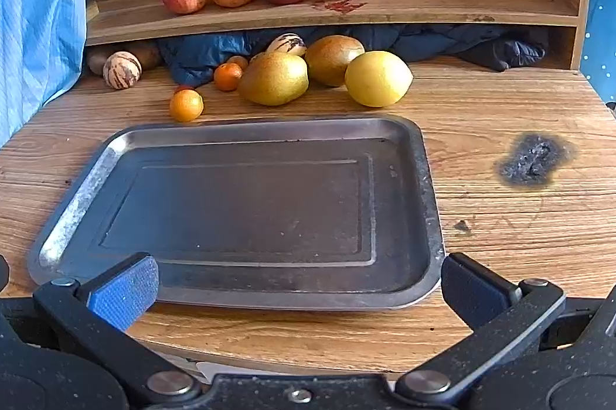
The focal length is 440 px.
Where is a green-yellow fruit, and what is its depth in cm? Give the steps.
Pixel: (377, 75)
Opposite edges: (349, 65), (405, 93)
Apparent size = √((405 - 349)² + (93 - 65)²) = 63 px
True size ≈ 6.0 cm
Depth = focal length × true size / apparent size = 440 × 6.0 / 63 = 41.9 cm
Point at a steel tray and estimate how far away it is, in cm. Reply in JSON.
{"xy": [318, 213], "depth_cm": 32.1}
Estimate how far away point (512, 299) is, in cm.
8.5
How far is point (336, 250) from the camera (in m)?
0.290
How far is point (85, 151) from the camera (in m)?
0.433
